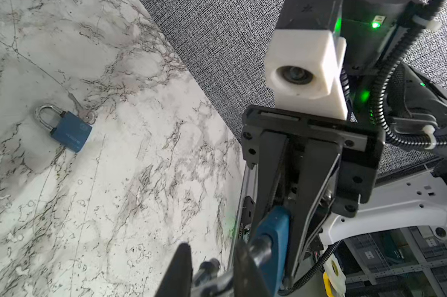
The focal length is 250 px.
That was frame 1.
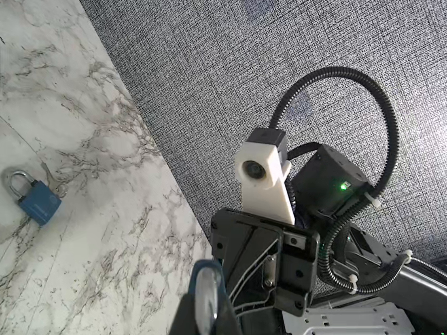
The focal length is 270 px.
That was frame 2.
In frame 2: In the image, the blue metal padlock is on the left.
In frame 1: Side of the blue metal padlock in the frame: left.
